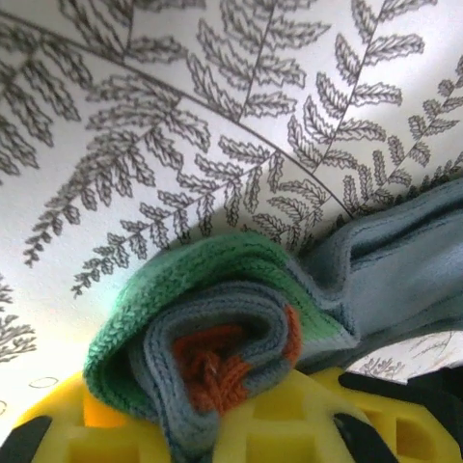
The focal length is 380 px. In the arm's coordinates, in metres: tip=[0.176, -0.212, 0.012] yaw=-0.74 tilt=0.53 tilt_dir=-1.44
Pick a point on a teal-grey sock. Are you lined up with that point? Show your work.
Teal-grey sock: pixel (205, 338)
Going straight down, the gripper lands at: (178, 341)
Error right in the image ≈ 0.000 m
Error up in the image ≈ 0.025 m
Image right, in the arm's axes = (cos(yaw), sin(yaw)) = (cos(-0.74), sin(-0.74)) = (0.738, -0.674)
Image up, in the arm's axes = (-sin(yaw), cos(yaw)) = (0.674, 0.738)
Move = error right × image right + error up × image up = 0.000 × (0.738, -0.674) + 0.025 × (0.674, 0.738) = (0.017, 0.018) m
Target = tip + move = (0.176, -0.212) + (0.017, 0.018) = (0.193, -0.194) m
Distance to move = √(0.017² + 0.018²) = 0.025 m
Lined up (within 0.02 m)? 0.025 ≥ 0.02, so no
